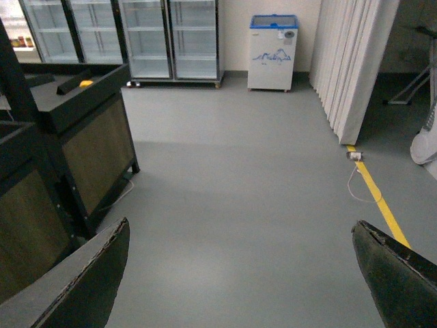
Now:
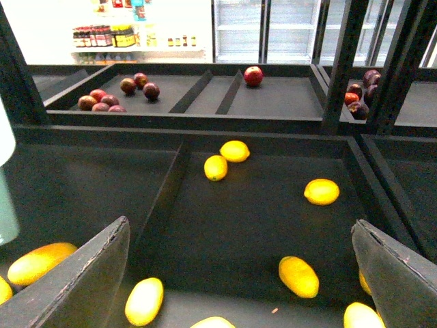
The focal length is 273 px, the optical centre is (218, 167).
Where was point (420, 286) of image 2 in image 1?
on the gripper
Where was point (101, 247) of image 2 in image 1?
on the gripper
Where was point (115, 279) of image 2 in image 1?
on the gripper
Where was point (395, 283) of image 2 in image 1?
on the gripper
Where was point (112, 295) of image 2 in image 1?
on the gripper
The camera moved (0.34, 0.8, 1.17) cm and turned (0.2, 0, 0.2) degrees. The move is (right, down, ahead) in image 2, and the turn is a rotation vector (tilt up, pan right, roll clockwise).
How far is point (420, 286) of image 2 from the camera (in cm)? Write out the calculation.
In image 1: it moves with the camera, so can't triangulate
Depth by eye ≈ 7.1 cm
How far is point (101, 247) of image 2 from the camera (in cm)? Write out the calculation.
In image 1: it moves with the camera, so can't triangulate
Depth by eye ≈ 8.0 cm
